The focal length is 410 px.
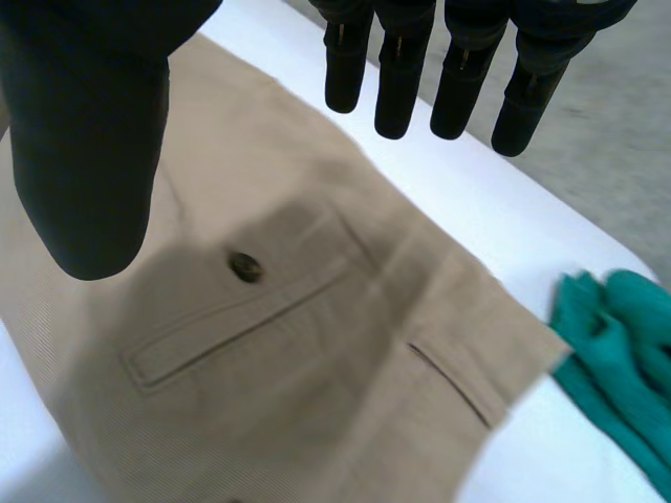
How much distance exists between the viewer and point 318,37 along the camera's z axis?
1.935 feet

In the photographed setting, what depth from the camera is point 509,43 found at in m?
0.557

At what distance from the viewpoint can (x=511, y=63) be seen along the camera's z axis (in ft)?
1.865

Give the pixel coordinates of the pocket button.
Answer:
[246,265]
